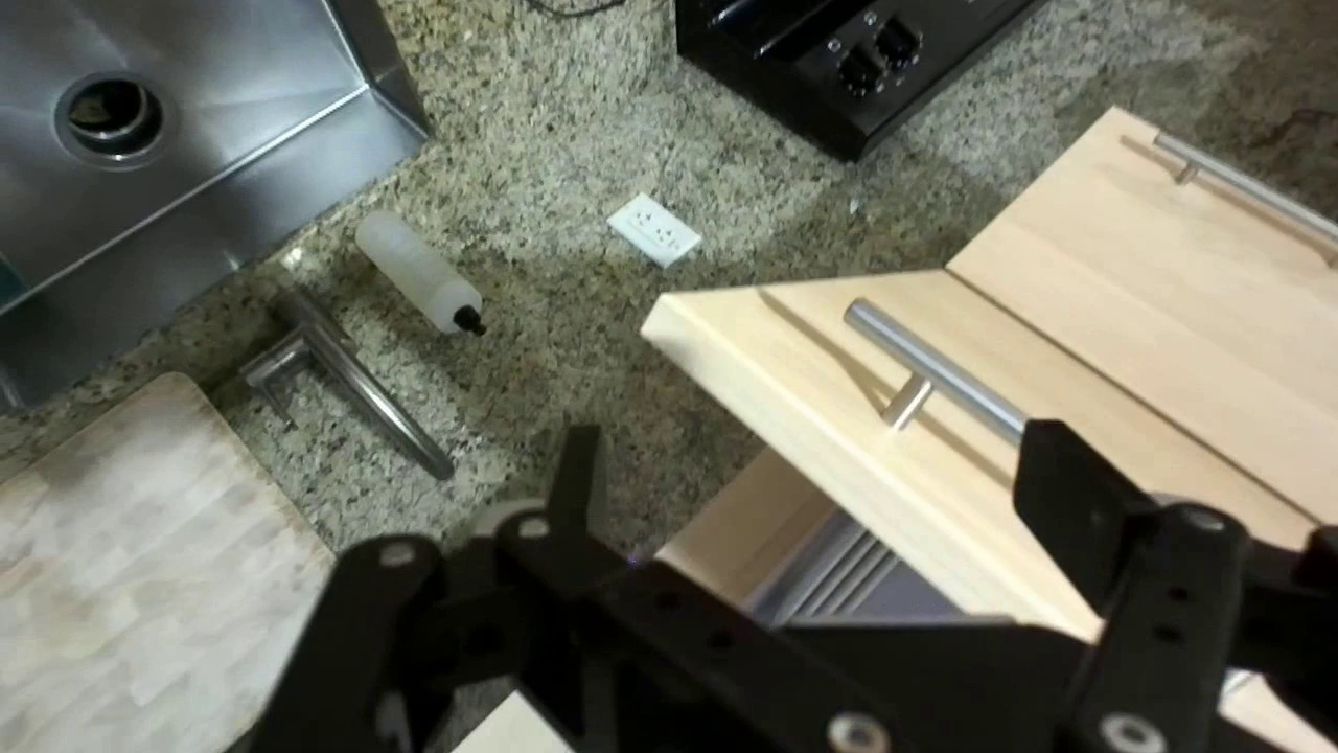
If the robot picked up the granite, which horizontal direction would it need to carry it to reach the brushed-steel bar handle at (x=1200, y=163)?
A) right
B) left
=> A) right
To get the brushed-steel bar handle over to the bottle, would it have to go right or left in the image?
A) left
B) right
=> A) left
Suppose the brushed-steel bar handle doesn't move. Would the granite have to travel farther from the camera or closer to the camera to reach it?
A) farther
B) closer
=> B) closer
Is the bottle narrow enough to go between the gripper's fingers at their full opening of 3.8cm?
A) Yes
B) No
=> B) No
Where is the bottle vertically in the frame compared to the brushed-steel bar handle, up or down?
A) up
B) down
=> B) down
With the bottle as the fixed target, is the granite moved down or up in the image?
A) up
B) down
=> B) down
